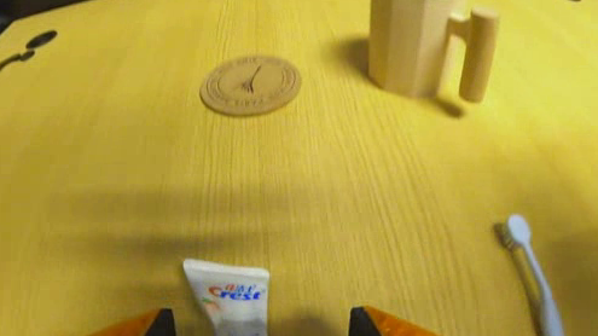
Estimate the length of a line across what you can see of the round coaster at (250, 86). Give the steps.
Physical size ≈ 9.1 cm
Edges: (198, 93), (301, 79)
Size in pixels = √((301 − 198)² + (93 − 79)²) = 104 px
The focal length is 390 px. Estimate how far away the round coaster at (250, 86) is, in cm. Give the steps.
Depth = focal length × physical size ÷ size in pixels = 390 × 9.1 ÷ 104 = 34.1 cm
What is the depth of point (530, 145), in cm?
24.1
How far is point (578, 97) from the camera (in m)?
0.269
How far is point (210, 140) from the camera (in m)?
0.290
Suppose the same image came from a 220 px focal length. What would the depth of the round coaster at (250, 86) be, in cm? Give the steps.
Depth = focal length × physical size ÷ size in pixels = 220 × 9.1 ÷ 104 = 19.2 cm
